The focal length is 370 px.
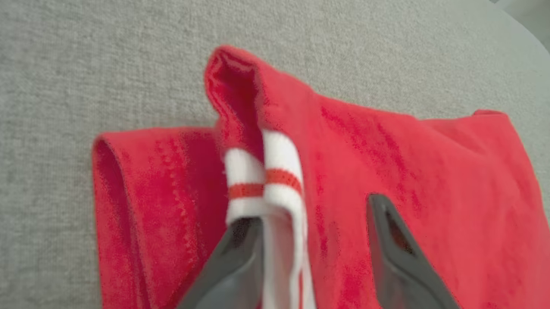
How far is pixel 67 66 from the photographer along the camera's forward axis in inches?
4.54

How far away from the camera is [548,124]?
0.332 metres

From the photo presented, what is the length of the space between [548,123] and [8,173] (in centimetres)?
40.1

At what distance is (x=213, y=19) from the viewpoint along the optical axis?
0.154m

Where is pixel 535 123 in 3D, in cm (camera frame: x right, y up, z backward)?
(22.9, 2.8, -30.8)

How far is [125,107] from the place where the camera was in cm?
11.9

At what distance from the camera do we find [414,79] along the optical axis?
21.9cm

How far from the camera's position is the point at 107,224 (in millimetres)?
103

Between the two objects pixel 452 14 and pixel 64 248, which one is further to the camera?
pixel 452 14

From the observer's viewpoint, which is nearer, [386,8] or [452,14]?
[386,8]

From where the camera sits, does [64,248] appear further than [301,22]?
No

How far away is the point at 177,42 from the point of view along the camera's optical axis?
0.458 ft

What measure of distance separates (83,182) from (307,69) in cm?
10.5

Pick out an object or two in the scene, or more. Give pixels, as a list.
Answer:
- garment (464, 228)

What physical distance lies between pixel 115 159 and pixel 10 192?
0.086 feet

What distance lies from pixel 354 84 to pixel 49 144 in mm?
132

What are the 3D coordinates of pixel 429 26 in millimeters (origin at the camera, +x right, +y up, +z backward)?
(113, 93, -269)

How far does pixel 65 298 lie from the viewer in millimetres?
93
